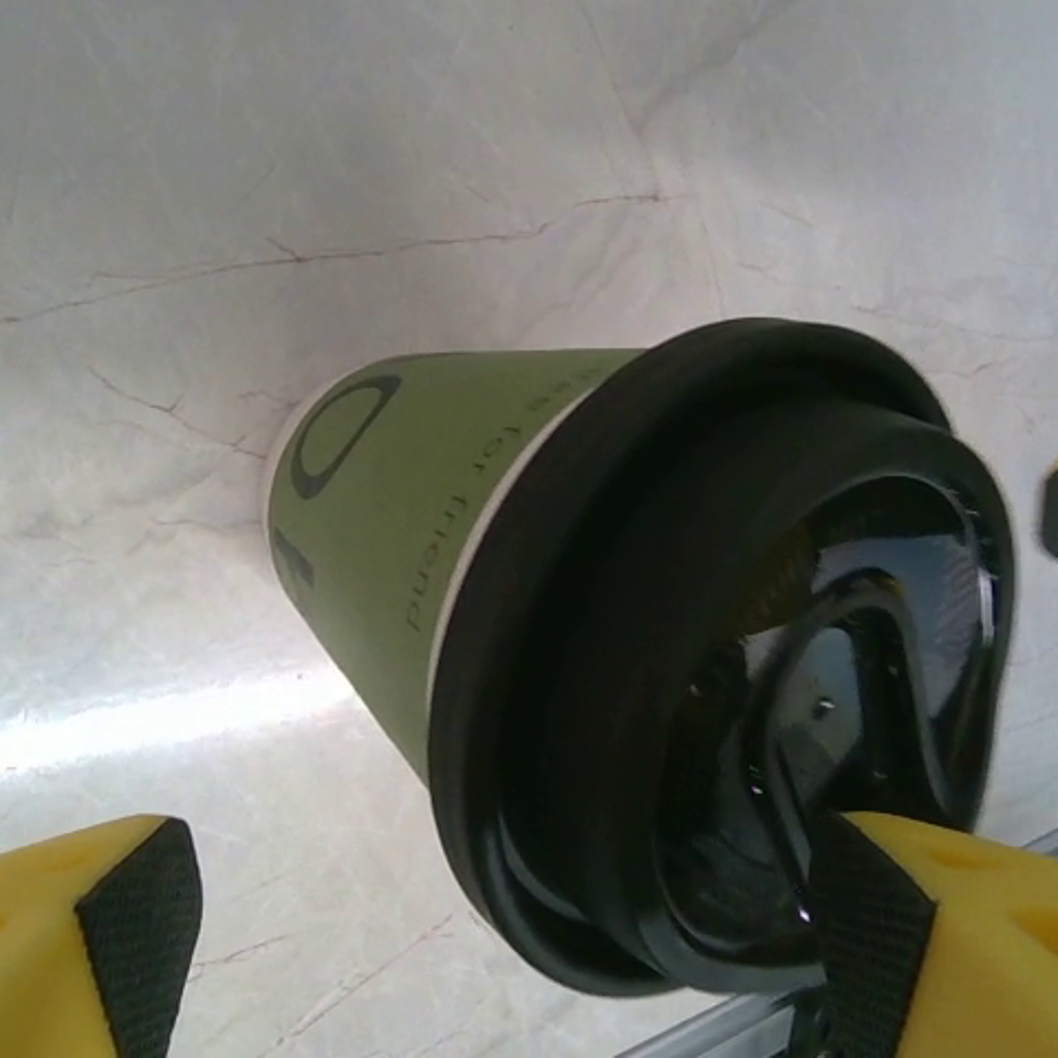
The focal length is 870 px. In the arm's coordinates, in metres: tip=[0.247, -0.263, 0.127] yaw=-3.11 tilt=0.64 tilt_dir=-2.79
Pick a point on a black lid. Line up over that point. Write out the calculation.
Black lid: at (732, 706)
Going straight down, the gripper lands at: (498, 854)
Offset right in the picture ≈ 0.022 m
Offset up in the picture ≈ 0.016 m
Picture right, in the arm's axes = (cos(yaw), sin(yaw)) = (cos(-3.11), sin(-3.11)) = (-1.000, -0.032)
Picture up, in the arm's axes = (-sin(yaw), cos(yaw)) = (0.032, -1.000)
Move = offset right × picture right + offset up × picture up = 0.022 × (-1.000, -0.032) + 0.016 × (0.032, -1.000) = (-0.021, -0.017) m
Goal = tip + move = (0.247, -0.263) + (-0.021, -0.017) = (0.226, -0.280) m
Length of the move = √((-0.021)² + (-0.017)²) = 0.027 m
Lined up before moving (within 0.02 m)? 0.027 ≥ 0.02, so no
